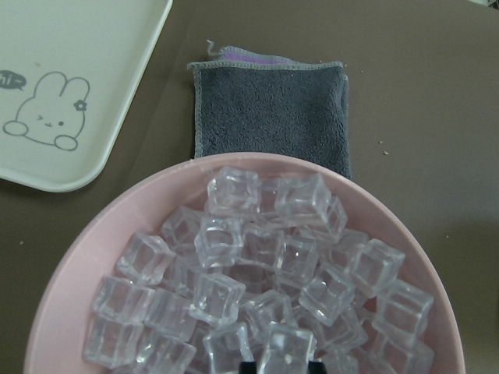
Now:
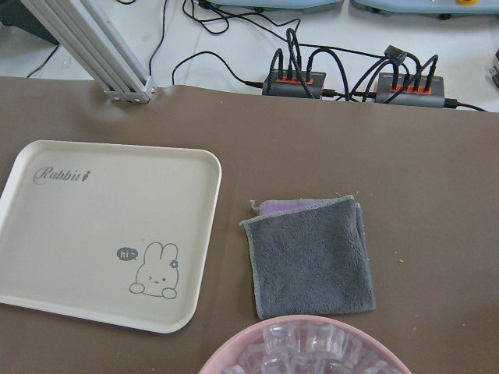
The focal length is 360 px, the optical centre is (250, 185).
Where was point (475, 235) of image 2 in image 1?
[472, 139]
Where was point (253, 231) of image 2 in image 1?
[204, 82]
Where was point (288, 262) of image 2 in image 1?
[246, 128]
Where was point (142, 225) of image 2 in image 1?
[40, 47]
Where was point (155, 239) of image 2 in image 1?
[57, 68]
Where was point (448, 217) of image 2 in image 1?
[446, 114]
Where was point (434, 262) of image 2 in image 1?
[423, 160]
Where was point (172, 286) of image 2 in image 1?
[73, 134]
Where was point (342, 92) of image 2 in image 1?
out of view
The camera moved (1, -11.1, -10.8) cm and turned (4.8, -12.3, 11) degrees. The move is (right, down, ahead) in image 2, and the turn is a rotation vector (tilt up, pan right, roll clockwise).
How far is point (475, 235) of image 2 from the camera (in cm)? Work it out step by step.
Same point in image 1: (472, 139)
Lens distortion: small
Corrected for the turn = (472, 139) rotated by (-4.8, 12.3, -11) degrees = (579, 108)
Parallax in y = 108 − 235 = -127 px
Pixels from centre = 108 − 185 = -77 px
Depth = (focal length × move down − pixels from centre × move ahead) ÷ parallax = (360 × (-11.1) − (-77) × (-10.8)) ÷ (-127) = (-3996 − 831.6) ÷ (-127) = -4827.6 ÷ (-127) = 38.0 cm
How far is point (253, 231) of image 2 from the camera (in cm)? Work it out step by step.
Same point in image 1: (204, 82)
Lens distortion: small
Corrected for the turn = (204, 82) rotated by (-4.8, 12.3, -11) degrees = (266, 118)
Parallax in y = 118 − 231 = -113 px
Pixels from centre = 118 − 185 = -67 px
Depth = (focal length × move down − pixels from centre × move ahead) ÷ parallax = (360 × (-11.1) − (-67) × (-10.8)) ÷ (-113) = (-3996 − 723.6) ÷ (-113) = -4719.6 ÷ (-113) = 41.8 cm
